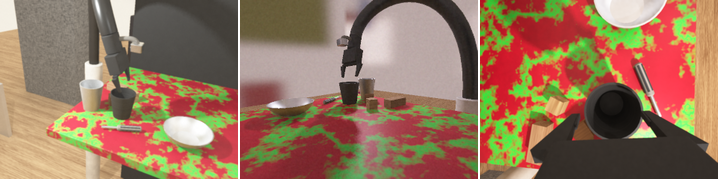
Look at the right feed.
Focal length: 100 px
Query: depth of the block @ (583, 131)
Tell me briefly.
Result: The block @ (583, 131) appears at a camera distance of 188 mm.
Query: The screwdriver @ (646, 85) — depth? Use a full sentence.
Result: The screwdriver @ (646, 85) has a depth from the camera of 193 mm.
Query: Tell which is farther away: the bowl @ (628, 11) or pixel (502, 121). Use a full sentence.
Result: Of the pair the bowl @ (628, 11) and pixel (502, 121), the one farther out is pixel (502, 121).
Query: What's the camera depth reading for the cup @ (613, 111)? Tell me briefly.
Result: The scene depth at the cup @ (613, 111) is 213 mm.
